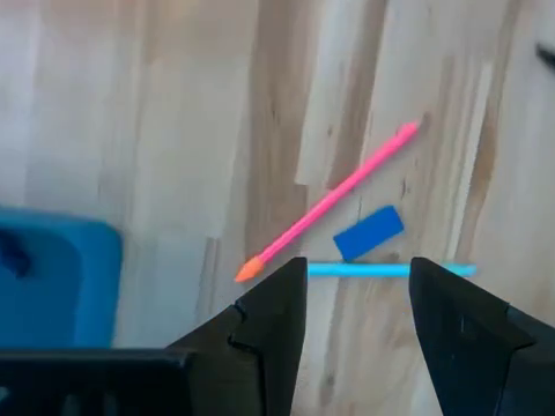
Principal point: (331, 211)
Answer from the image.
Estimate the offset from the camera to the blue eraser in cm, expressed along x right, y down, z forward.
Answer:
(3.0, 1.6, 28.1)
